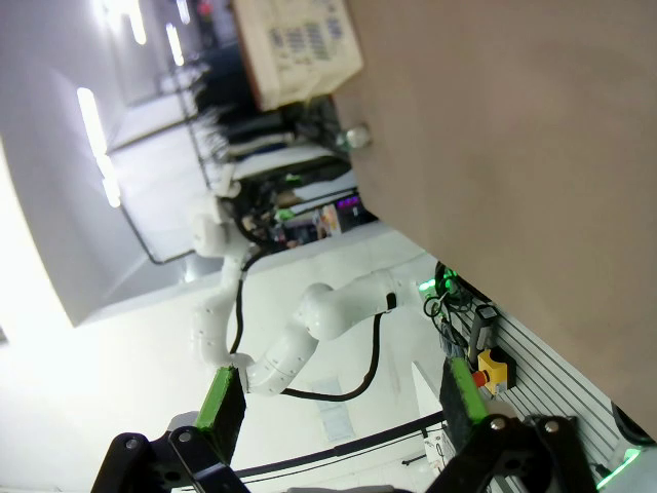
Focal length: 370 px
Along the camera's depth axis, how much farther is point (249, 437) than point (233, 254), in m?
0.84 m
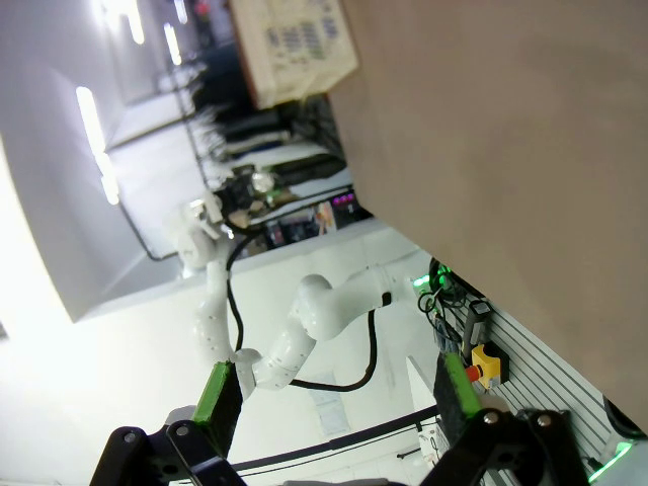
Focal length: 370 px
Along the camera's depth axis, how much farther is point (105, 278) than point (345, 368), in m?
0.36 m
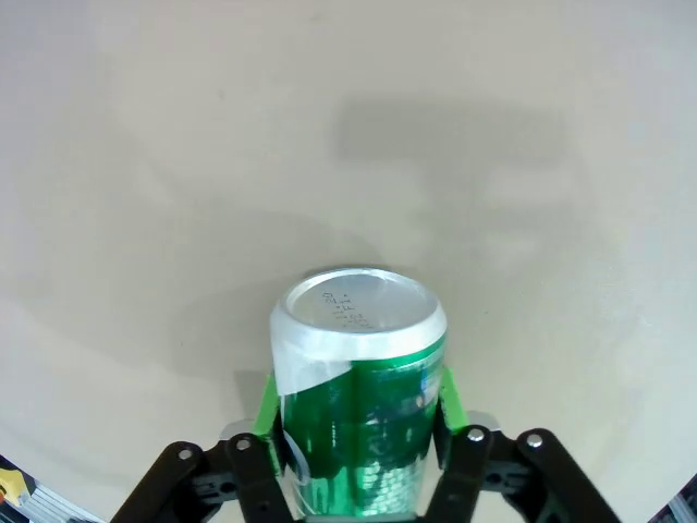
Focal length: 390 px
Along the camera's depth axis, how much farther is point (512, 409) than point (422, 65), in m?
0.04 m
